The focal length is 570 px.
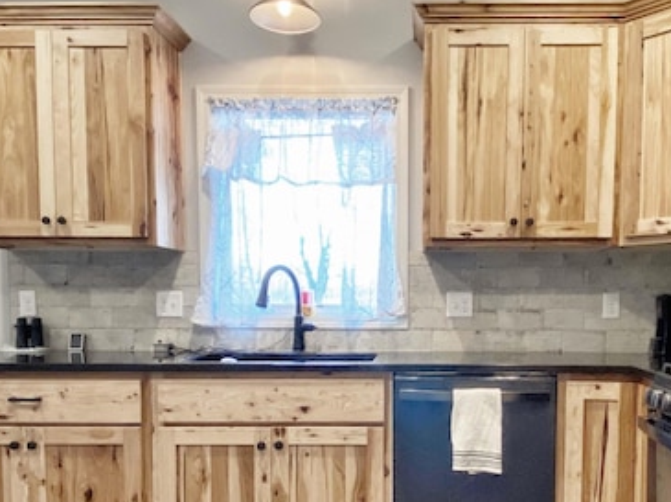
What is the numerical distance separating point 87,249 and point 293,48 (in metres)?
1.33

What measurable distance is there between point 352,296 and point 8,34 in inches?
69.7

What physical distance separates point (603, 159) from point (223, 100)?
1.72m

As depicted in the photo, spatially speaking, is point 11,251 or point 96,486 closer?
point 96,486

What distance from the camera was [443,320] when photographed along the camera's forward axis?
2.64m

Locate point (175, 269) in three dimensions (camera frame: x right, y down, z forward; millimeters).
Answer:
(-749, 101, 2819)

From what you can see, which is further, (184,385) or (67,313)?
(67,313)

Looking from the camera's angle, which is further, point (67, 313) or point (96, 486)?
point (67, 313)

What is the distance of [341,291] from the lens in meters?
2.72

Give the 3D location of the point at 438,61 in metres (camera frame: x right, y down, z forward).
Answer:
(0.43, -0.76, 2.39)

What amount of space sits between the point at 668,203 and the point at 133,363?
216cm

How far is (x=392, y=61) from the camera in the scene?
276 centimetres

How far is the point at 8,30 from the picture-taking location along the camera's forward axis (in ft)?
8.42

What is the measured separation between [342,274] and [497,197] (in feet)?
2.65

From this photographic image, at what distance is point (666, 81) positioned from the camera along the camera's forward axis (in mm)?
2173

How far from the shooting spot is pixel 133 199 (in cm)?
249

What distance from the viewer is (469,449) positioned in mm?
2032

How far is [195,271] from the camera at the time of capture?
9.22 ft

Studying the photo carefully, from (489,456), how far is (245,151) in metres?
1.75

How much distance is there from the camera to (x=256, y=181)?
2783 millimetres

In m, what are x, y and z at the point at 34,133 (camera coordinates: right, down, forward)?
(-1.22, -0.47, 2.55)
